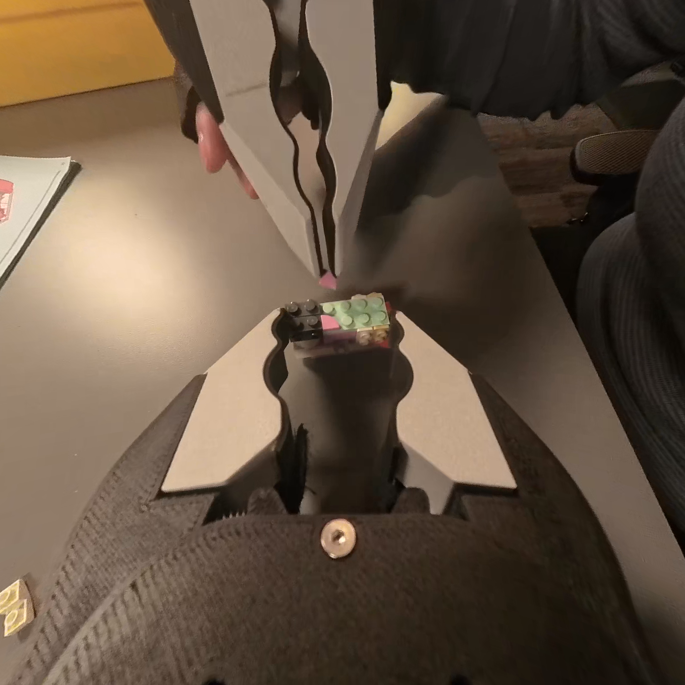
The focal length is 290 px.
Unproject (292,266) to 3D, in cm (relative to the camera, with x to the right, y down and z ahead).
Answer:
(-3.3, -4.9, 18.8)

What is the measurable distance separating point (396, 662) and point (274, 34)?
163 mm

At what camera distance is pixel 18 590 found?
4.59 inches

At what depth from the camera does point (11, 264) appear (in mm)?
183

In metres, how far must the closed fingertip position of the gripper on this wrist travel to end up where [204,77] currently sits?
0.104

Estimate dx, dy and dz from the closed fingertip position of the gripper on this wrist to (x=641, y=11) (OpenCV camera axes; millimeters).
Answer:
(192, -198, 33)

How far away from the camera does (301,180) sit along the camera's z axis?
0.219 metres

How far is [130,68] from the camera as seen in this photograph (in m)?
0.252

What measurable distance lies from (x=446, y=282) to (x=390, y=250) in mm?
43

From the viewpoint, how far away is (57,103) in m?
0.249

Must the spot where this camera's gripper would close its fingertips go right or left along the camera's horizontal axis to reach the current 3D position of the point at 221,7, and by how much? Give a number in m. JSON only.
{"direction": "left", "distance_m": 0.040}

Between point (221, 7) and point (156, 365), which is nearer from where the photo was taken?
point (221, 7)

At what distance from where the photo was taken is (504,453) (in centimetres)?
6.9

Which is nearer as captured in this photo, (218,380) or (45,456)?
(218,380)

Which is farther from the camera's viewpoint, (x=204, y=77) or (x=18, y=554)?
(x=18, y=554)

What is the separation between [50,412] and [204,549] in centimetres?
16.2

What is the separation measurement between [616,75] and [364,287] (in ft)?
0.873

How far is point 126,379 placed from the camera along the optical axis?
156mm

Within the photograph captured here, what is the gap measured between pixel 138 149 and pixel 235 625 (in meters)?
0.307

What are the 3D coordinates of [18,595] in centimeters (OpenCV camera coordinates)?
(-13.1, 10.2, 11.6)

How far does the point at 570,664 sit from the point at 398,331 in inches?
3.81

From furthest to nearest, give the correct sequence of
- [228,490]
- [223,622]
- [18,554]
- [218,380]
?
[18,554] > [218,380] > [228,490] > [223,622]

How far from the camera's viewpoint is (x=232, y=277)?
0.184m

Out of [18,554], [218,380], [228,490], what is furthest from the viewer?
[18,554]

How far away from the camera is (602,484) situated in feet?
0.459

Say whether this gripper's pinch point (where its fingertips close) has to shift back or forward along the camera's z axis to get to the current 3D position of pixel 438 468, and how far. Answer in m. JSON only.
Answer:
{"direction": "back", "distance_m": 0.087}

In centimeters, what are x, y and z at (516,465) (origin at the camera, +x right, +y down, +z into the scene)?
(4.0, 2.8, 6.6)
